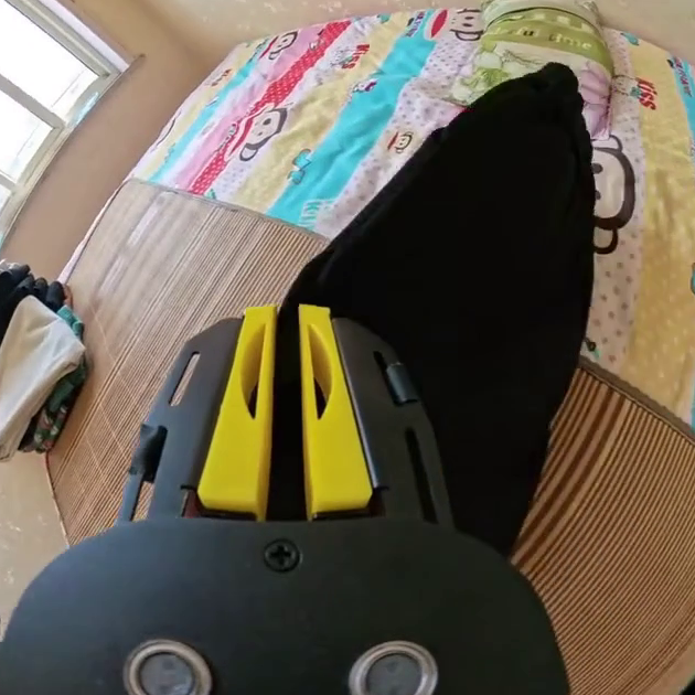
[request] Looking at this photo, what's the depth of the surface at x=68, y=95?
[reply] The depth is 29.0 in.
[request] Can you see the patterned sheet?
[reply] yes
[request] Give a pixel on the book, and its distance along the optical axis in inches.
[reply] I can't answer that: there isn't a book in the photo.
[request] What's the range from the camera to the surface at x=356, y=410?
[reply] 3.2 in or so.
